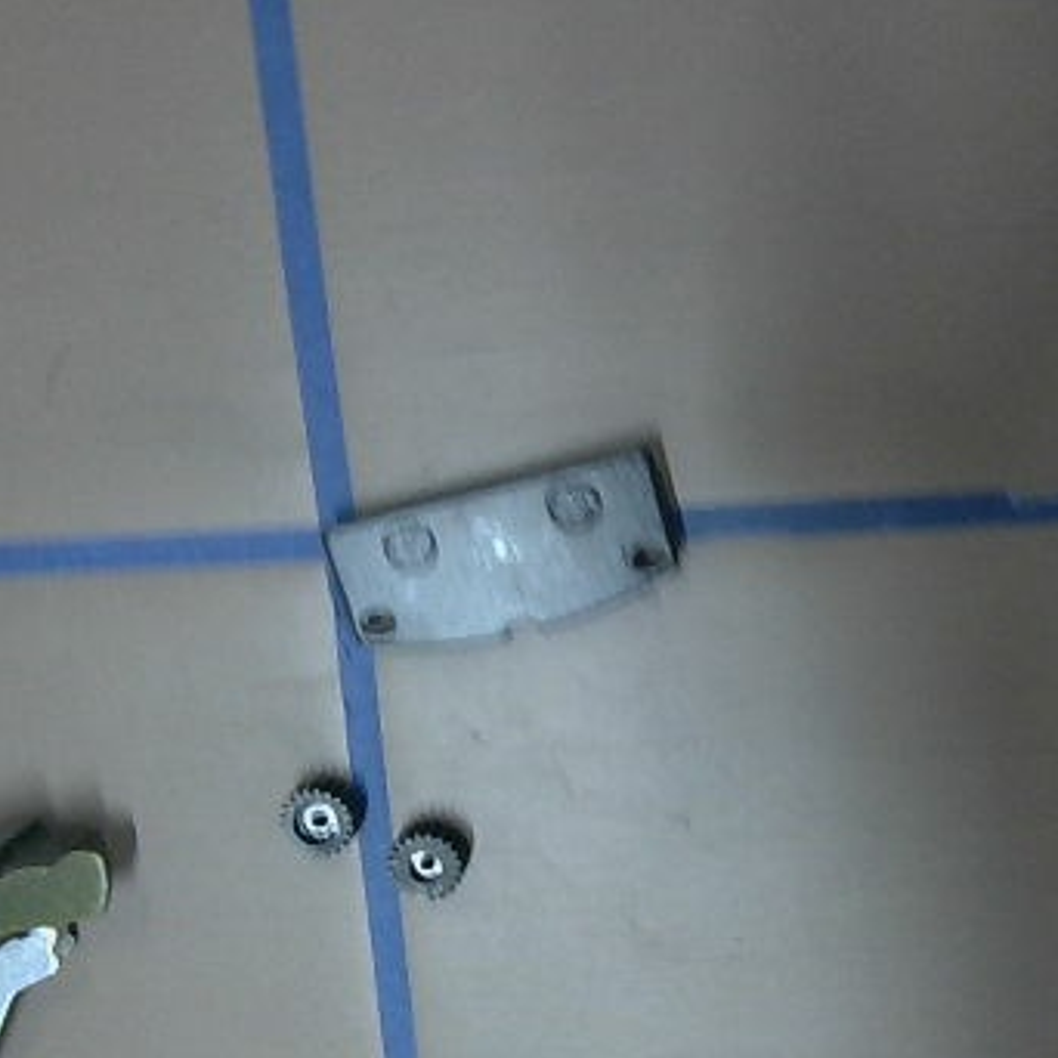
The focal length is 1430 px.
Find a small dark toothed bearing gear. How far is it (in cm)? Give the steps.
Pixel: (431, 852)
Edge pixels: (420, 893), (440, 821)
Apparent size = √((440 - 420)² + (893 - 821)²) = 75 px
Physical size ≈ 2.1 cm
Distance from the camera = focal length · physical size / apparent size = 1430 · 2.1 / 75 = 40.0 cm
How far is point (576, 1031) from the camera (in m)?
0.427
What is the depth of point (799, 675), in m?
0.390
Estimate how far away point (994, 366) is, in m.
0.362
